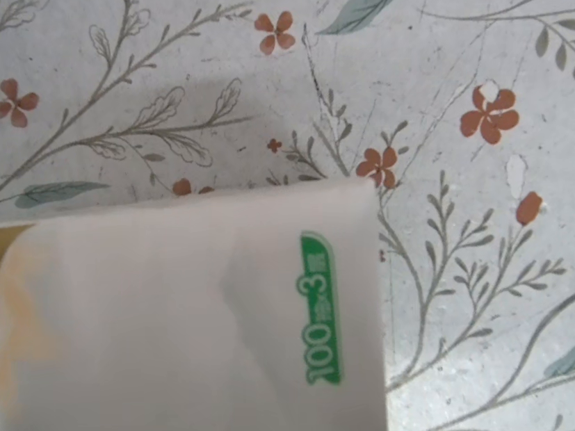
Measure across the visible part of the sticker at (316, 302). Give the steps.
Actual span ≈ 2.7 cm
Endpoints: (311, 232), (323, 380)
Apparent span = √((323 - 311)² + (380 - 232)²) = 148 px
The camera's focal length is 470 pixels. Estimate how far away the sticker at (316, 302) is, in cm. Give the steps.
Depth = focal length · actual span / apparent span = 470 · 2.7 / 148 = 8.6 cm
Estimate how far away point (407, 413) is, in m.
0.143
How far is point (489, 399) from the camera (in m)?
0.141
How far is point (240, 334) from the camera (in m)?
0.090
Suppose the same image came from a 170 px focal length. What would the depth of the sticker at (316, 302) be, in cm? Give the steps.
Depth = focal length · actual span / apparent span = 170 · 2.7 / 148 = 3.1 cm
